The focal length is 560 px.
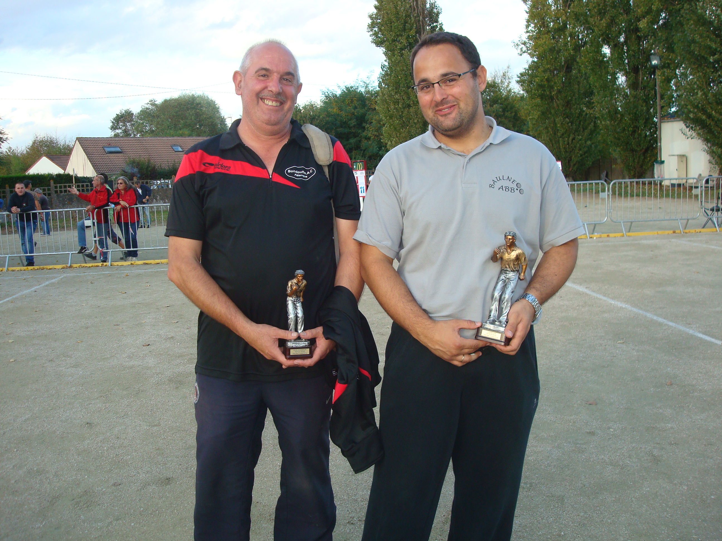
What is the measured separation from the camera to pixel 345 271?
2330 millimetres

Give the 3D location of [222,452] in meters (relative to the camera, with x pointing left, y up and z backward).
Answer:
(0.55, -0.72, -2.22)

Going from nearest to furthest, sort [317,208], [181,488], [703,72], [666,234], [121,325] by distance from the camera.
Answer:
[317,208]
[181,488]
[121,325]
[666,234]
[703,72]

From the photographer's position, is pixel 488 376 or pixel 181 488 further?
pixel 181 488

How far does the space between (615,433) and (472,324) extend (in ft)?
7.55

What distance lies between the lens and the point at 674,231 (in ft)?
40.4

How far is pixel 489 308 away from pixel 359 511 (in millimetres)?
1588

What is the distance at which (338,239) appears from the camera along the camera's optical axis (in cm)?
239

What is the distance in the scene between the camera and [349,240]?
2355 mm

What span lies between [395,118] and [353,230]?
23647mm

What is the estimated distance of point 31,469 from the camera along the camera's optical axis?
3439 millimetres

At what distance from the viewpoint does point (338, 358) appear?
213 cm

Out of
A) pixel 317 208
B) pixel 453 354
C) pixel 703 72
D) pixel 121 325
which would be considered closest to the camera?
pixel 453 354

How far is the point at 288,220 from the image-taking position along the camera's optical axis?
222cm

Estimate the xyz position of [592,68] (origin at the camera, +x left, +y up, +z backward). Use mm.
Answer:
(-10502, 9185, -25406)

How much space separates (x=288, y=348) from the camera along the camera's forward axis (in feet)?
6.90

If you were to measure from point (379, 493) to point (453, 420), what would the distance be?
0.39 meters

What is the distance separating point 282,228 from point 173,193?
47cm

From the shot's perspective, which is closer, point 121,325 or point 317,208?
point 317,208

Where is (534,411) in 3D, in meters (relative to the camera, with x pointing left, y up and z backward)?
(-0.64, -0.52, -2.06)

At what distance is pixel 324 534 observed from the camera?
2359 mm

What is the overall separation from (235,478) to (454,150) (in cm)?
156

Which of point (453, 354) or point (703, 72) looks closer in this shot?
point (453, 354)
